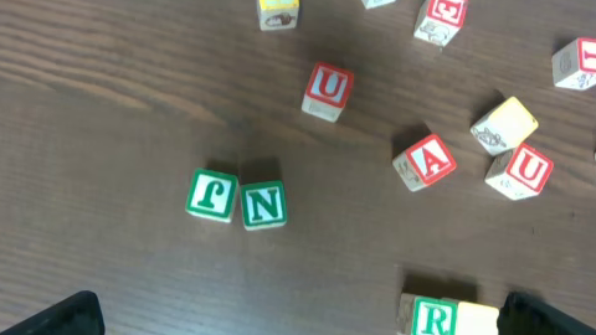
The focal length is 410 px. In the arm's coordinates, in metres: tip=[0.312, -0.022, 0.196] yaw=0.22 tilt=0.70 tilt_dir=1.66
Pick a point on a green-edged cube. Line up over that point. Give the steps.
Green-edged cube: pixel (265, 215)
Spot straight below the gripper: (263, 284)
Error right in the picture ≈ -0.001 m
Error up in the picture ≈ 0.046 m
Picture right, in the arm's axes = (cos(yaw), sin(yaw)) = (cos(0.22), sin(0.22)) = (0.976, 0.218)
Picture up, in the arm's axes = (-sin(yaw), cos(yaw)) = (-0.218, 0.976)
Move = error right × picture right + error up × picture up = -0.001 × (0.976, 0.218) + 0.046 × (-0.218, 0.976) = (-0.011, 0.045) m
Target = tip + move = (0.312, -0.022) + (-0.011, 0.045) = (0.301, 0.023) m
Distance to move = √((-0.011)² + 0.045²) = 0.046 m
Lined up to begin with (within 0.02 m)? 0.046 ≥ 0.02, so no
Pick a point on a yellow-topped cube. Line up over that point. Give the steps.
Yellow-topped cube: pixel (508, 124)
Spot straight below the gripper: (263, 284)
Error right in the picture ≈ 0.180 m
Error up in the picture ≈ 0.119 m
Picture right, in the arm's axes = (cos(yaw), sin(yaw)) = (cos(0.22), sin(0.22)) = (0.976, 0.218)
Picture up, in the arm's axes = (-sin(yaw), cos(yaw)) = (-0.218, 0.976)
Move = error right × picture right + error up × picture up = 0.180 × (0.976, 0.218) + 0.119 × (-0.218, 0.976) = (0.150, 0.155) m
Target = tip + move = (0.312, -0.022) + (0.150, 0.155) = (0.462, 0.133) m
Distance to move = √(0.150² + 0.155²) = 0.216 m
Lined up to begin with (within 0.02 m)? 0.216 ≥ 0.02, so no
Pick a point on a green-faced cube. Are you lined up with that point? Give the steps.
Green-faced cube: pixel (212, 190)
Spot straight below the gripper: (263, 284)
Error right in the picture ≈ -0.036 m
Error up in the picture ≈ 0.062 m
Picture right, in the arm's axes = (cos(yaw), sin(yaw)) = (cos(0.22), sin(0.22)) = (0.976, 0.218)
Picture up, in the arm's axes = (-sin(yaw), cos(yaw)) = (-0.218, 0.976)
Move = error right × picture right + error up × picture up = -0.036 × (0.976, 0.218) + 0.062 × (-0.218, 0.976) = (-0.049, 0.053) m
Target = tip + move = (0.312, -0.022) + (-0.049, 0.053) = (0.263, 0.031) m
Distance to move = √((-0.049)² + 0.053²) = 0.072 m
Lined up (within 0.02 m)? 0.072 ≥ 0.02, so no
